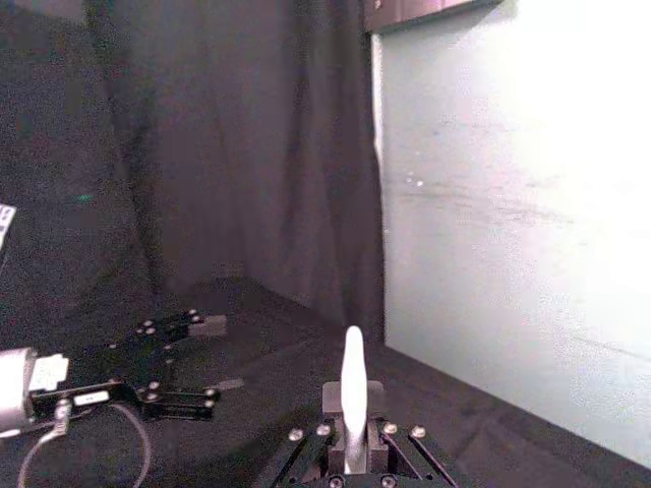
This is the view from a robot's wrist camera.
distance camera to point (18, 170):
60.5 centimeters.
point (170, 410) camera depth:
30.3 centimeters.
point (241, 439) depth from viewpoint:
40.0 centimeters.
